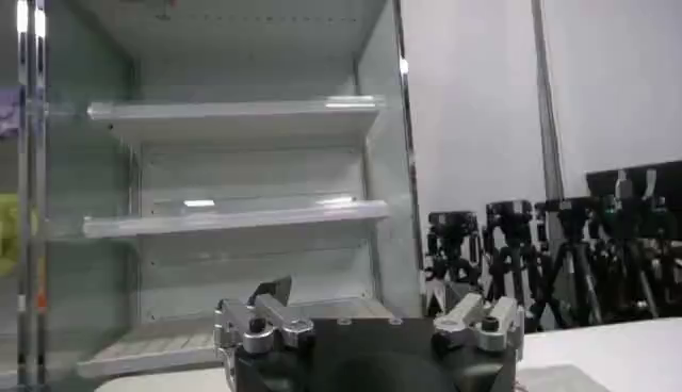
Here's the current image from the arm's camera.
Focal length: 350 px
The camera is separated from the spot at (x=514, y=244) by 52.9 in.
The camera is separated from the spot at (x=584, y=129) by 77.9 in.
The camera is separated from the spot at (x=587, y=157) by 77.4 in.
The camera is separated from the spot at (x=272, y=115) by 46.0 in.
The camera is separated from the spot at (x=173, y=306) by 51.7 in.
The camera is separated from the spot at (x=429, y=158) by 70.0 in.
